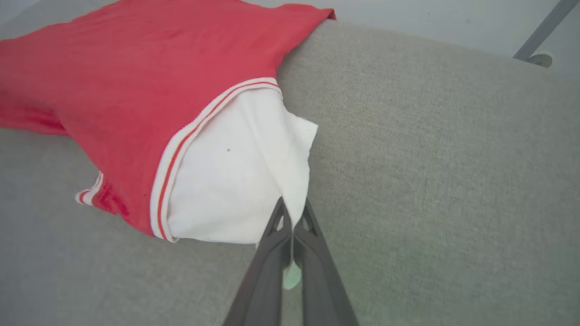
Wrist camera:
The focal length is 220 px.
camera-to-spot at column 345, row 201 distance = 0.177 metres
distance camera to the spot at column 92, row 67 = 0.218 metres
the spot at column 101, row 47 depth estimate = 0.239 metres
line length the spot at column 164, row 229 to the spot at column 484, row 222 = 0.225 metres
